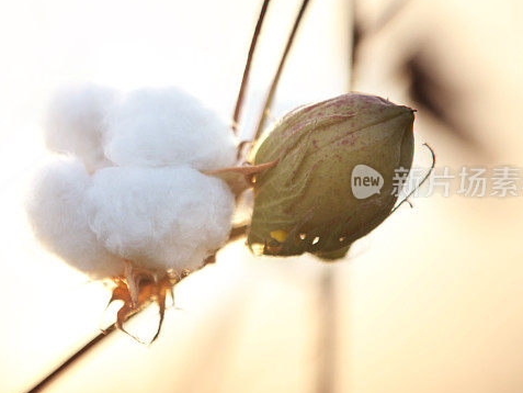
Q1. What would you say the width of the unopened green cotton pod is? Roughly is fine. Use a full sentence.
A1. A grasp on the unopened green cotton pod requires a jaw opening of about 0.04 meters.

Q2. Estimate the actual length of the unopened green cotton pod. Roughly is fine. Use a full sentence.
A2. The physical length of the unopened green cotton pod comes to roughly 0.06 meters.

